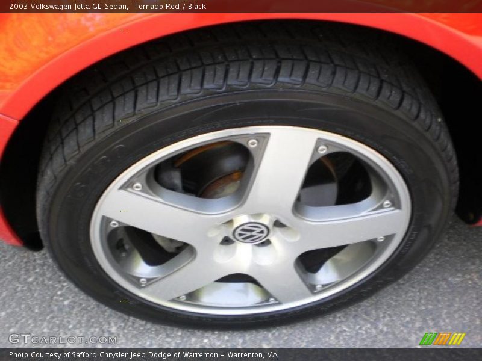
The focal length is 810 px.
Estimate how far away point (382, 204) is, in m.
1.251
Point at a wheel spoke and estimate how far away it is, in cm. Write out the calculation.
Location: (157, 217)
Opposite edges: (104, 201), (208, 230)
Size in pixels = sqrt((208 - 104)**2 + (230 - 201)**2) = 108 px
True size ~ 16.1 cm
Distance = focal length * true size / size in pixels = 810 * 16.1 / 108 = 120.8 cm
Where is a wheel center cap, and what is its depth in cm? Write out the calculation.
Location: (251, 233)
Opposite edges: (232, 234), (269, 231)
Size in pixels = sqrt((269 - 232)**2 + (234 - 231)**2) = 37 px
True size ~ 5.6 cm
Distance = focal length * true size / size in pixels = 810 * 5.6 / 37 = 122.6 cm
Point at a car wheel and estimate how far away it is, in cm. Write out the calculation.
Location: (245, 176)
Opposite edges: (37, 197), (453, 152)
Size in pixels = sqrt((453 - 37)**2 + (197 - 152)**2) = 418 px
True size ~ 61.3 cm
Distance = focal length * true size / size in pixels = 810 * 61.3 / 418 = 118.8 cm
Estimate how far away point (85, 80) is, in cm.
113.8
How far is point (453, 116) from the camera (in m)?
1.354
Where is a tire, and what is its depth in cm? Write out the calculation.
Location: (239, 100)
Opposite edges: (40, 166), (441, 121)
Size in pixels = sqrt((441 - 40)**2 + (166 - 121)**2) = 404 px
True size ~ 55.7 cm
Distance = focal length * true size / size in pixels = 810 * 55.7 / 404 = 111.7 cm
